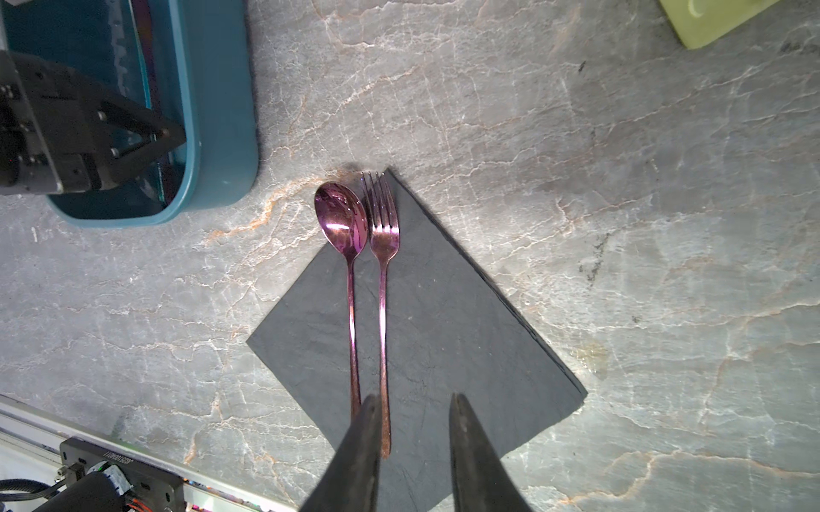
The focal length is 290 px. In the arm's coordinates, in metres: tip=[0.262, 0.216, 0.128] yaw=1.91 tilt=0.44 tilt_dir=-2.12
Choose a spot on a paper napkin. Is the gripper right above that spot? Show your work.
Paper napkin: at (443, 332)
Spot straight below the gripper: (458, 301)
Gap right in the image ≈ -0.010 m
Gap up in the image ≈ -0.023 m
Image right, in the arm's axes = (cos(yaw), sin(yaw)) = (cos(1.91), sin(1.91)) = (-0.333, 0.943)
Image up, in the arm's axes = (-sin(yaw), cos(yaw)) = (-0.943, -0.333)
Move = gap right · image right + gap up · image up = -0.010 · (-0.333, 0.943) + (-0.023) · (-0.943, -0.333) = (0.025, -0.002) m
Goal = tip + move = (0.262, 0.216) + (0.025, -0.002) = (0.287, 0.214) m
Length of the move = √(0.025² + (-0.002)²) = 0.025 m
Lined up (within 0.02 m)? 0.025 ≥ 0.02, so no
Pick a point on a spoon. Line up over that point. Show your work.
Spoon: at (342, 222)
Spot straight below the gripper: (458, 301)
Gap right in the image ≈ -0.079 m
Gap up in the image ≈ 0.052 m
Image right, in the arm's axes = (cos(yaw), sin(yaw)) = (cos(1.91), sin(1.91)) = (-0.333, 0.943)
Image up, in the arm's axes = (-sin(yaw), cos(yaw)) = (-0.943, -0.333)
Move = gap right · image right + gap up · image up = -0.079 · (-0.333, 0.943) + 0.052 · (-0.943, -0.333) = (-0.023, -0.092) m
Goal = tip + move = (0.262, 0.216) + (-0.023, -0.092) = (0.239, 0.124) m
Length of the move = √((-0.023)² + (-0.092)²) = 0.095 m
Already lined up (within 0.02 m)? 0.095 ≥ 0.02, so no
